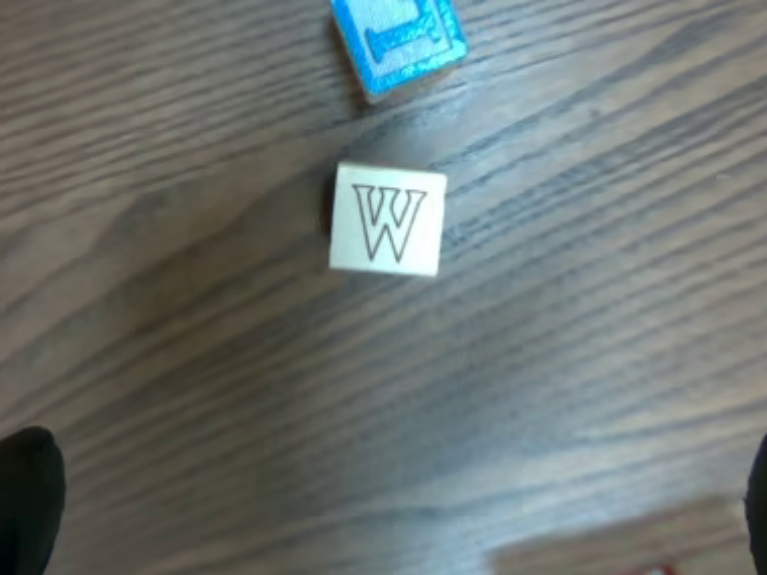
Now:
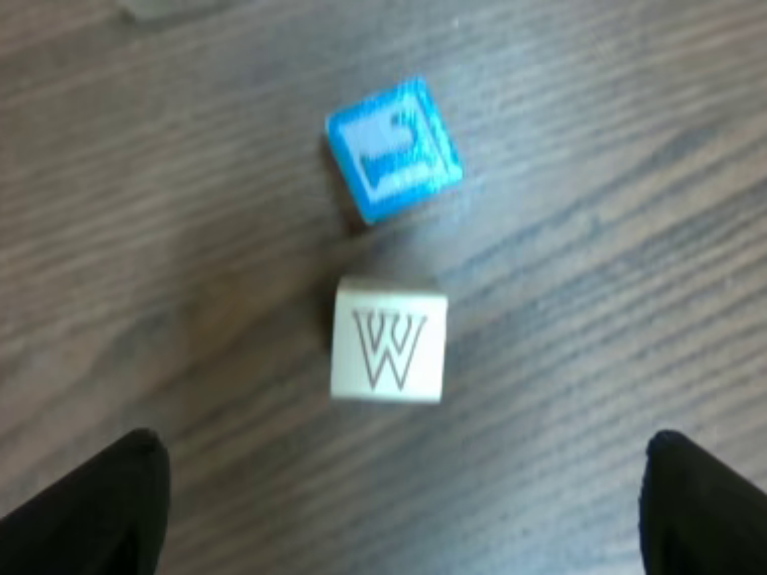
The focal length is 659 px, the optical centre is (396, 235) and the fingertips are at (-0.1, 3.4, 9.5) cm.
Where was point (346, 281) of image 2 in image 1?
[346, 161]
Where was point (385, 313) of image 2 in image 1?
[386, 187]
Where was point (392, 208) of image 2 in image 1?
[395, 84]
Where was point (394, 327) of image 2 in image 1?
[394, 201]
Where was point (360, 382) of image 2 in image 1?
[358, 255]
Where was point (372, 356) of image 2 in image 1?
[371, 229]
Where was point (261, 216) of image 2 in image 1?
[263, 97]
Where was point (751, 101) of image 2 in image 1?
out of view
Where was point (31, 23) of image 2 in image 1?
out of view
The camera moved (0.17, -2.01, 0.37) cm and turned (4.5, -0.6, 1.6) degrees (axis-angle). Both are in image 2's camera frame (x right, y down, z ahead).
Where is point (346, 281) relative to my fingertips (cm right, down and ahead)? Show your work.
Same point in image 1: (346, 161)
Lens distortion: small
Without the rotation = (346, 161) rotated by (-4.5, 0.6, -1.6) degrees = (352, 214)
Parallax in y = 214 − 281 = -67 px
Pixels from centre = 214 − 235 = -21 px
Depth = (focal length × move down − pixels from centre × move ahead) / parallax = (659 × (-2.01) − (-21) × 0.37) / (-67) = (-1324.59 − (-7.77)) / (-67) = -1316.82 / (-67) = 19.7 cm
Right of the camera = (x − centre x) × depth / focal length = (346 − 396) × 19.7 / 659 = -1.5 cm
Down from the camera = (y − centre y) × depth / focal length = (281 − 235) × 19.7 / 659 = 1.4 cm
Offset = (right, down, depth) − fingertips = (-1.5, 1.4, 19.7) − (-0.1, 3.4, 9.5) = (-1.4, -2.0, 10.2) cm
Would closing now pinch that exact spot? no
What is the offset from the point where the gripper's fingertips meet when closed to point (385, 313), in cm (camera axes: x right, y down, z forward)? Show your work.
Same point in image 1: (386, 187)
Lens distortion: small
Without the rotation = (386, 187) rotated by (-4.5, 0.6, -1.6) degrees = (392, 239)
Parallax in y = 239 − 313 = -74 px
Pixels from centre = 239 − 235 = 4 px
Depth = (focal length × move down − pixels from centre × move ahead) / parallax = (659 × (-2.01) − 4 × 0.37) / (-74) = (-1324.59 − 1.48) / (-74) = -1326.07 / (-74) = 17.9 cm
Right of the camera = (x − centre x) × depth / focal length = (385 − 396) × 17.9 / 659 = -0.3 cm
Down from the camera = (y − centre y) × depth / focal length = (313 − 235) × 17.9 / 659 = 2.1 cm
Offset = (right, down, depth) − fingertips = (-0.3, 2.1, 17.9) − (-0.1, 3.4, 9.5) = (-0.2, -1.3, 8.4) cm
Would closing now pinch that exact spot? no
